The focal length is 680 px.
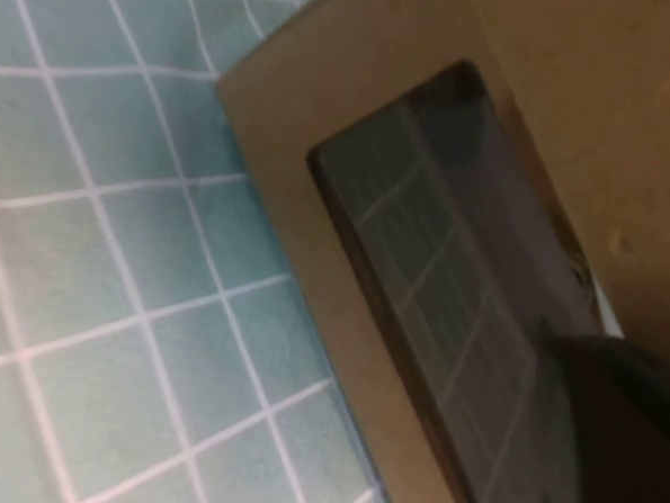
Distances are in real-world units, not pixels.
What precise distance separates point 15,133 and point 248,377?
0.13m

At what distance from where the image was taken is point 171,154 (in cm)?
29.0

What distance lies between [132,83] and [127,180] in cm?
4.6

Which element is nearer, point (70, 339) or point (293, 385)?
point (70, 339)

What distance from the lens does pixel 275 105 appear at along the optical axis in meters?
0.28

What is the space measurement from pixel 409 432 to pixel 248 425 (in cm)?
6.5

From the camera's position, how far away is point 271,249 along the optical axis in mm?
311

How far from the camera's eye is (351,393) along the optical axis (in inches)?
11.51

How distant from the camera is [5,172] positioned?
0.23 metres

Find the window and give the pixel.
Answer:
(448,274)

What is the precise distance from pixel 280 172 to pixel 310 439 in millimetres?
114

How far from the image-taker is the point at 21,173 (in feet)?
0.79

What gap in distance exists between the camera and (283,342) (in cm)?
29.5

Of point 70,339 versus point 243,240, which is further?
point 243,240

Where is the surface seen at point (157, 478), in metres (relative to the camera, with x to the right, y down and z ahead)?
(-0.061, 0.078, 0.232)

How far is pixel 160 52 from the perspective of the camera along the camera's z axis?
12.01 inches

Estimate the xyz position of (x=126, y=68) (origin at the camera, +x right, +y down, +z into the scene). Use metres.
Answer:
(-0.088, -0.078, 0.289)
